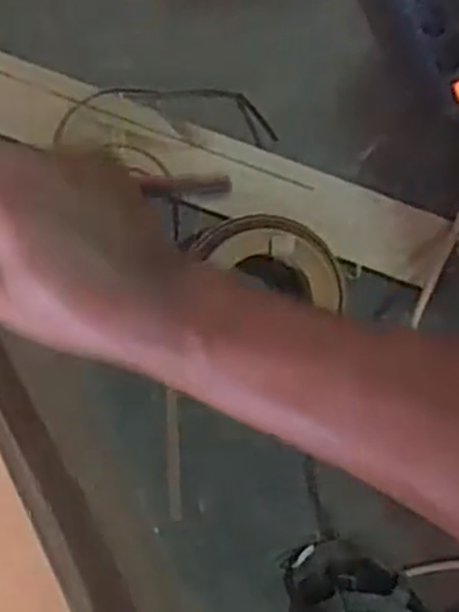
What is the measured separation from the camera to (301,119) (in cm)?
94.7

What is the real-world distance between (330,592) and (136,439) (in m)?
0.286

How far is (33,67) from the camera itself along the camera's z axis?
91.9 centimetres

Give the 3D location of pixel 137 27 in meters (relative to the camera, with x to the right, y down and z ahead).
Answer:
(-0.104, -0.312, 0.945)

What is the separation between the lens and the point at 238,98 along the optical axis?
0.949m

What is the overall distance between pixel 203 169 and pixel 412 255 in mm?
259

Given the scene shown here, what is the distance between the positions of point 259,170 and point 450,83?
23.2 centimetres

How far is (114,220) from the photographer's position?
1.149 ft

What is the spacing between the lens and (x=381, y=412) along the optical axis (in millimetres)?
311

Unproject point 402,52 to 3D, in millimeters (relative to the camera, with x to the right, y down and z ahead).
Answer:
(192, -280, 947)

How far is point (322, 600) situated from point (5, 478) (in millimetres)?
659

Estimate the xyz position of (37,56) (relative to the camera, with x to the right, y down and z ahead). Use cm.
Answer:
(-21.4, -27.6, 92.3)

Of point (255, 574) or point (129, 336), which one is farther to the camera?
point (255, 574)

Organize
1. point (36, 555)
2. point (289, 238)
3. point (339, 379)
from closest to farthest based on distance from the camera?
point (339, 379), point (36, 555), point (289, 238)

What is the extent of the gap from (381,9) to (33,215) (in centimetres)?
71.9

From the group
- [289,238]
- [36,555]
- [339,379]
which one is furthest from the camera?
[289,238]

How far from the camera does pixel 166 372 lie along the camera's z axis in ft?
1.108

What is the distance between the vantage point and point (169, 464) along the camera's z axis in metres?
0.938

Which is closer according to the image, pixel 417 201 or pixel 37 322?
pixel 37 322

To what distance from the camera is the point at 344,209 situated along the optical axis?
3.079 ft

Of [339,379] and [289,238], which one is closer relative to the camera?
[339,379]

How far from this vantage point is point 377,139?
95.9 centimetres

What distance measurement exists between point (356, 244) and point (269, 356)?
643 millimetres
